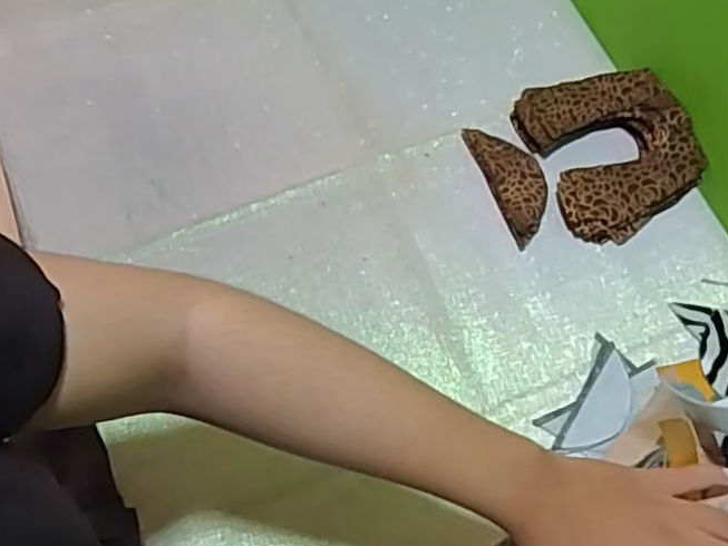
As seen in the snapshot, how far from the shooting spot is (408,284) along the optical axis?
63.4 centimetres

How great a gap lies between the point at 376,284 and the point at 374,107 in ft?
0.64

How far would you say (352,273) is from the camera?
2.097ft

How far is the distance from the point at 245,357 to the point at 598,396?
14.54 inches

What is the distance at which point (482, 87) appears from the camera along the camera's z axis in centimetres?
73.8

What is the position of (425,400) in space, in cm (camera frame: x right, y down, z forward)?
(3.2, 6.6, 36.7)

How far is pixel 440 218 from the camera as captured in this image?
667mm

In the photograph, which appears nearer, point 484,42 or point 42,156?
point 42,156

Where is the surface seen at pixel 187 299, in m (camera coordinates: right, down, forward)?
(-0.080, 0.012, 0.325)

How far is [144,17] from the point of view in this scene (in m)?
0.76

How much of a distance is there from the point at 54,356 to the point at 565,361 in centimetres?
44.9

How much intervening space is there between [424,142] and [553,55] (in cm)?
18.4

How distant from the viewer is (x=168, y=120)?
2.296 feet

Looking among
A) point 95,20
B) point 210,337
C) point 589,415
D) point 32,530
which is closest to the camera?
point 32,530

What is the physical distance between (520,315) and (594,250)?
9.9 centimetres

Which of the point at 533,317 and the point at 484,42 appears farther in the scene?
the point at 484,42

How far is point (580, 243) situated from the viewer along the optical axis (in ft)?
2.17

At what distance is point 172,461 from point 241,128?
12.66 inches

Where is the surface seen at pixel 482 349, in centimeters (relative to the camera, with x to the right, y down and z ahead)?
(10.1, 6.5, 61.2)

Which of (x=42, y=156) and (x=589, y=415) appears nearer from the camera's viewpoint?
(x=589, y=415)

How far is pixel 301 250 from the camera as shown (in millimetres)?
644

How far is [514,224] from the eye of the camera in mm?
658

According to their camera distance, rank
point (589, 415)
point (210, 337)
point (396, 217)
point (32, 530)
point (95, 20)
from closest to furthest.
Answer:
point (32, 530)
point (210, 337)
point (589, 415)
point (396, 217)
point (95, 20)
